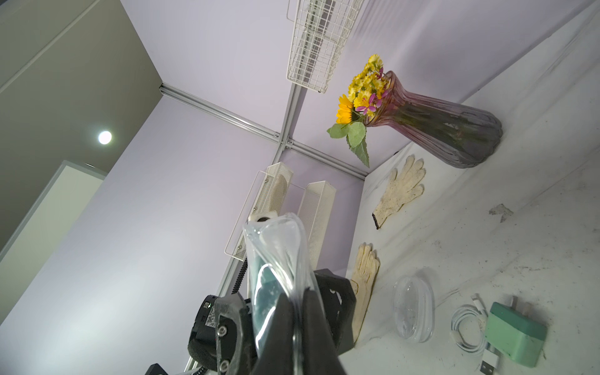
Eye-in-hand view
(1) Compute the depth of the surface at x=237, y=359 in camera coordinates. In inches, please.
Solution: 5.1
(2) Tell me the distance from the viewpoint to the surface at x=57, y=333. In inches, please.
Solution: 24.3
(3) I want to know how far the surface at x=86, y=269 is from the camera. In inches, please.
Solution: 26.5
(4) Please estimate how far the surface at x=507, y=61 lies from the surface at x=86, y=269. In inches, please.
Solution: 48.1
